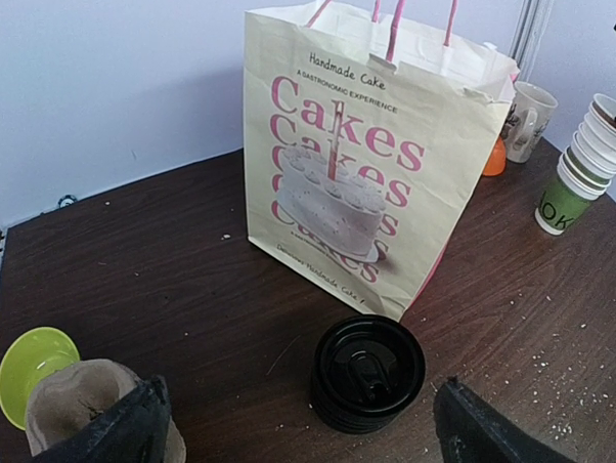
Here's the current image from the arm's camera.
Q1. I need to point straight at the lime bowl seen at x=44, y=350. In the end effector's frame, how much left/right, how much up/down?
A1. Left 10.9 inches / down 6.0 inches.

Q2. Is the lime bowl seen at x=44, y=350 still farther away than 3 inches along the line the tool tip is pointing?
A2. Yes.

